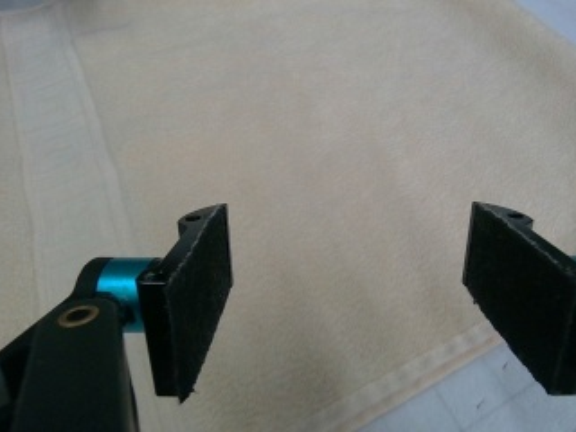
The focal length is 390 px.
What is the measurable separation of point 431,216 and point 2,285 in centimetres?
20.3

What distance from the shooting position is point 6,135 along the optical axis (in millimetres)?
239

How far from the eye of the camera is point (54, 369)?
54 millimetres

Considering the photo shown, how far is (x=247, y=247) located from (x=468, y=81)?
0.571 feet

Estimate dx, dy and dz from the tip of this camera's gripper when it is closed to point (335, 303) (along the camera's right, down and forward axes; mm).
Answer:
(6, 31, 56)

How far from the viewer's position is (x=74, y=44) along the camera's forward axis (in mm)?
289

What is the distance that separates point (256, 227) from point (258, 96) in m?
0.095

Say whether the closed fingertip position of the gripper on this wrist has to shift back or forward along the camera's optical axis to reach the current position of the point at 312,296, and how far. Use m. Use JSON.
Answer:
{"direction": "forward", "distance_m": 0.058}

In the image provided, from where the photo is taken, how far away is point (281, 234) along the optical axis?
18.8 cm

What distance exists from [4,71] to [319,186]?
23.8cm

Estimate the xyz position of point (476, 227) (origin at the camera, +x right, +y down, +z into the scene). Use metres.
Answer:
(0.047, 0.003, 0.096)

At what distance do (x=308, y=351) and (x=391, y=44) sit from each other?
213 millimetres

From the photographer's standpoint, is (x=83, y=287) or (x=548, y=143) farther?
(x=548, y=143)

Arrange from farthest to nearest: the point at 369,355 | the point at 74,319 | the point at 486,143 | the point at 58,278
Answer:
the point at 486,143, the point at 58,278, the point at 369,355, the point at 74,319

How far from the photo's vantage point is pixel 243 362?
0.157 meters

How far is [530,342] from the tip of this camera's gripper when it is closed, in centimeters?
5.3

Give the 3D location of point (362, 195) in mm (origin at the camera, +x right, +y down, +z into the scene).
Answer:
(38, -10, 197)

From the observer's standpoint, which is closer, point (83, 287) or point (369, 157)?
point (83, 287)

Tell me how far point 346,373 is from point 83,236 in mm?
140

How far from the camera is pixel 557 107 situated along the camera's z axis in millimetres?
223

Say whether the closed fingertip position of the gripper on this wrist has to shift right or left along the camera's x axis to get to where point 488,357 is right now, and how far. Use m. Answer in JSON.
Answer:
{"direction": "right", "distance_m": 0.066}

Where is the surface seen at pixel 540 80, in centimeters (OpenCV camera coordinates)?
(15.9, -8.5, 23.6)

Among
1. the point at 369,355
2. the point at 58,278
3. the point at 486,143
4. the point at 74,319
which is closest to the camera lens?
the point at 74,319

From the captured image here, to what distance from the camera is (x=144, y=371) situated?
0.155 metres

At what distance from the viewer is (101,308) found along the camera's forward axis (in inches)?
2.65

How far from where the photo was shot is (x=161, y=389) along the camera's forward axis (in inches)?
2.81

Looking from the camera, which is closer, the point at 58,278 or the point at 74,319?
the point at 74,319
